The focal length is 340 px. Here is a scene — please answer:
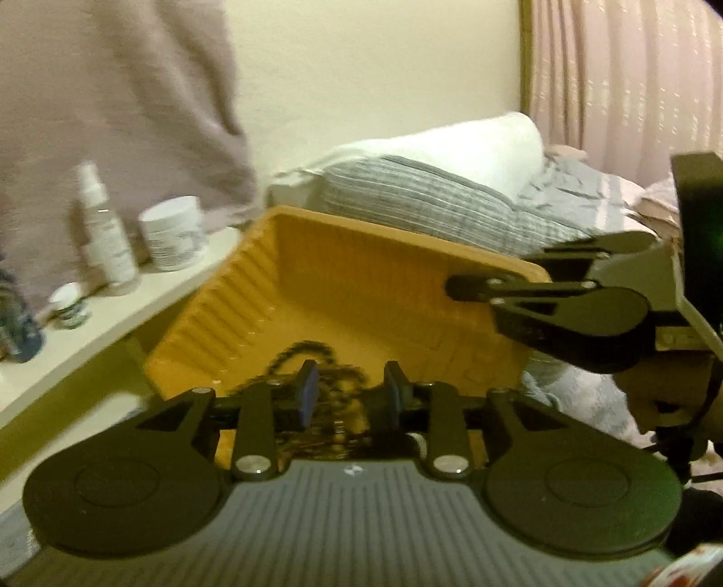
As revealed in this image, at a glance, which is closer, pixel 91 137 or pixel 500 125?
pixel 91 137

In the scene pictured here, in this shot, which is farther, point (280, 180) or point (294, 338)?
point (280, 180)

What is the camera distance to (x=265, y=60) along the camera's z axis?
391mm

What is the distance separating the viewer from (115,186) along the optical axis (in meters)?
0.26

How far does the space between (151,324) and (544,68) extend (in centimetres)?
234.1

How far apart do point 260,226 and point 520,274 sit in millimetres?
238

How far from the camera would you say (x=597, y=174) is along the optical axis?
115.7 centimetres

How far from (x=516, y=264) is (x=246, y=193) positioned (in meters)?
0.32

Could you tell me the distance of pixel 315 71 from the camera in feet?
1.55

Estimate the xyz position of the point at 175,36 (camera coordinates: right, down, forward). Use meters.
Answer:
(-0.183, -0.257, 0.240)

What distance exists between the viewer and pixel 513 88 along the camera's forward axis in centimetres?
150.5

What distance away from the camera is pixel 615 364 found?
0.335ft

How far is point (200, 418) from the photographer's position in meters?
0.07

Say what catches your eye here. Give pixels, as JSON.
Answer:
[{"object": "pink curtain", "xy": [623, 81]}]

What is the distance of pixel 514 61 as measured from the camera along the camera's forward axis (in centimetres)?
145.4

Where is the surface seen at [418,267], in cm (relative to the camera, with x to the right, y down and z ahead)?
(4.9, -1.4, 25.4)

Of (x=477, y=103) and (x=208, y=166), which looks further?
(x=477, y=103)

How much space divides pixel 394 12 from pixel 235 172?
561 millimetres
